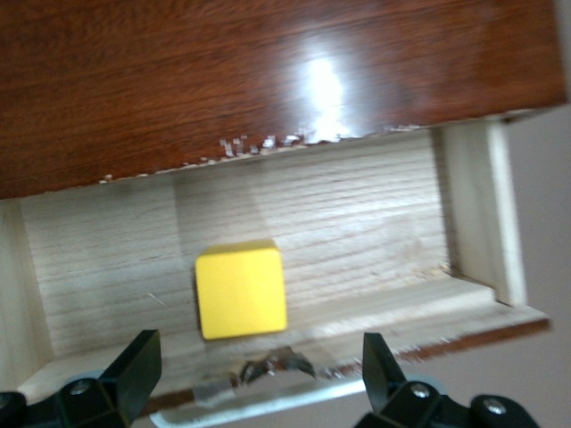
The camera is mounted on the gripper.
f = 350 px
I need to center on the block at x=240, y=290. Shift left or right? left
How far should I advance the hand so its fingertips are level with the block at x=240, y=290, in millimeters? 36
